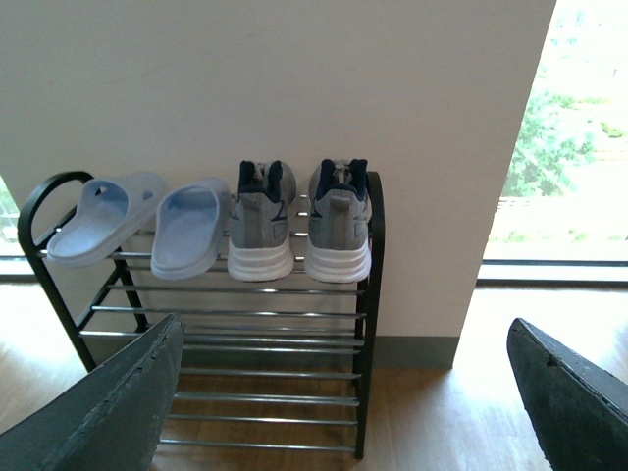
(1) Determine whether the point at [535, 339] or the shoe rack at [372, 245] is closer to the camera. Return JSON.
Solution: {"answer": "point at [535, 339]"}
(2) So how far away from us is the point at [152, 335] in this picture in centimetres? Return JSON.
Solution: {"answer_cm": 8.7}
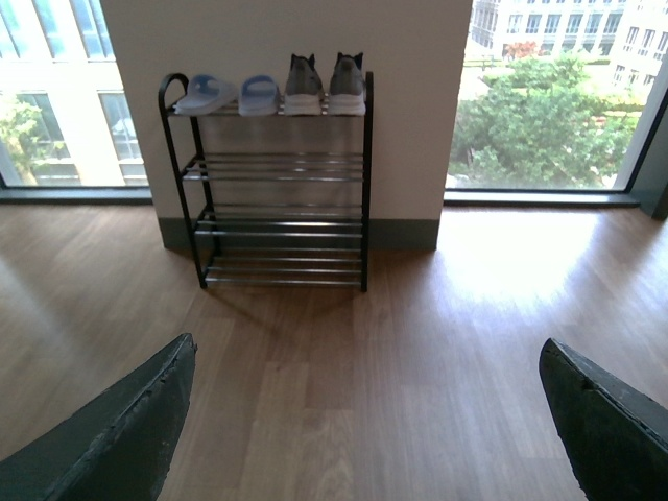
(3) Determine whether the point at [627, 241] or the point at [251, 467] is closer to the camera. Return JSON.
Solution: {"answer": "point at [251, 467]"}
(4) So how far away from us is the point at [297, 324] in this picture in centimetres? Return JSON.
Solution: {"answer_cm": 109.8}
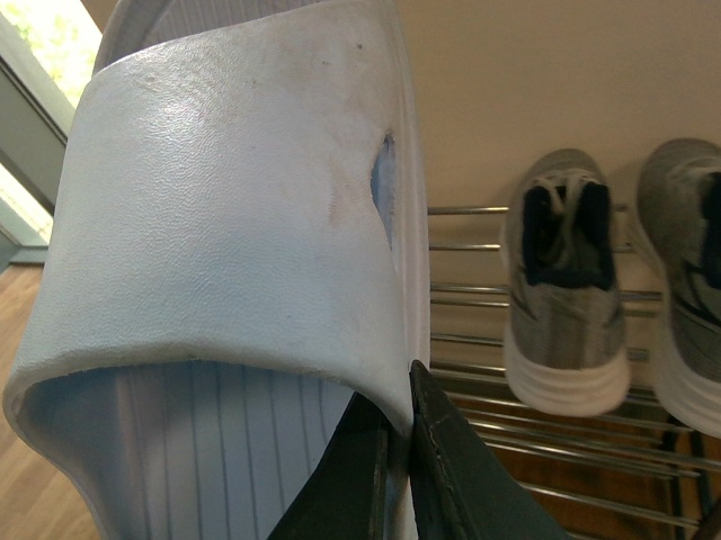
(5) Determine whether the point at [127, 383] or the point at [439, 488] is closer to the camera. Return JSON.
Solution: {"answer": "point at [439, 488]"}
(6) So how far away from us is the white slide sandal at [225, 214] in this picture in centimetres? Return JSON.
Solution: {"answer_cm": 7.4}
